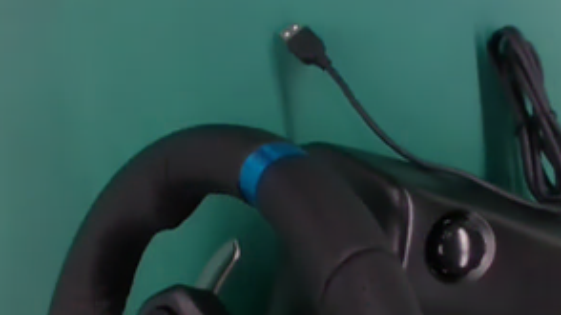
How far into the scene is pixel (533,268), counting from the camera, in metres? 0.396 m
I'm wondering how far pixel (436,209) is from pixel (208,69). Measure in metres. 0.192 m
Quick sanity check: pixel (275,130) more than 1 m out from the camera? no
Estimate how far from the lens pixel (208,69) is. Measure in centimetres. 50.6 cm
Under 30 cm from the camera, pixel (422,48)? no
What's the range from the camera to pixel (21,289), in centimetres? 52.6 cm
